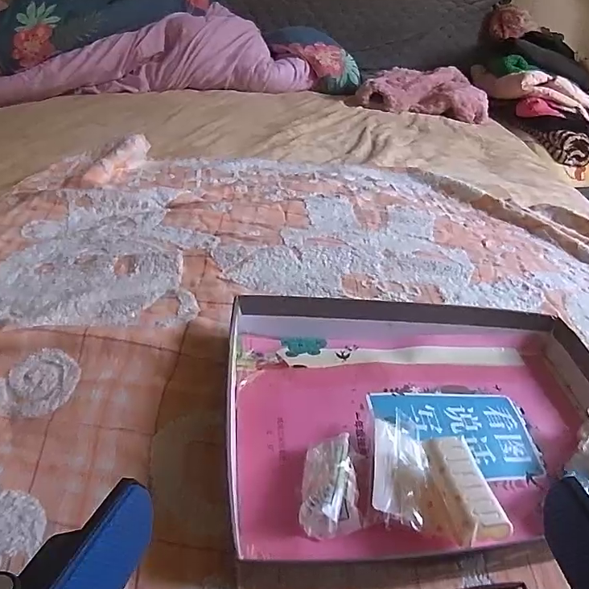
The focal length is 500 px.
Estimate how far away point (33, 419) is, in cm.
29.3
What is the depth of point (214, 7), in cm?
142.1
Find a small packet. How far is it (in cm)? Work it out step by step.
Location: (329, 483)
Edge pixels: (301, 488), (357, 484)
Apparent size = √((357 − 301)² + (488 − 484)²) = 56 px
True size ≈ 3.3 cm
Depth = focal length × true size ÷ apparent size = 500 × 3.3 ÷ 56 = 29.5 cm
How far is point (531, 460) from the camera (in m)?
0.339
